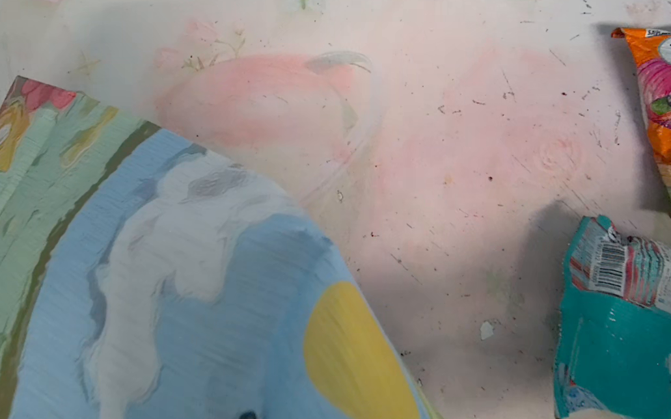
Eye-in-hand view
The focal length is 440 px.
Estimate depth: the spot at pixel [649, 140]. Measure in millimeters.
About 384 millimeters.

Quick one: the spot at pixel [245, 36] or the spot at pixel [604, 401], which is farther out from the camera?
The spot at pixel [245, 36].

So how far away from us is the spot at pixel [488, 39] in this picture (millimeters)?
About 392 millimeters.

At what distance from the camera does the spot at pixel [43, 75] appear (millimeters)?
About 329 millimeters.

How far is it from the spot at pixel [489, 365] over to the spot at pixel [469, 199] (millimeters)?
About 112 millimeters.

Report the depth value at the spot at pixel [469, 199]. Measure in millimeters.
About 362 millimeters.

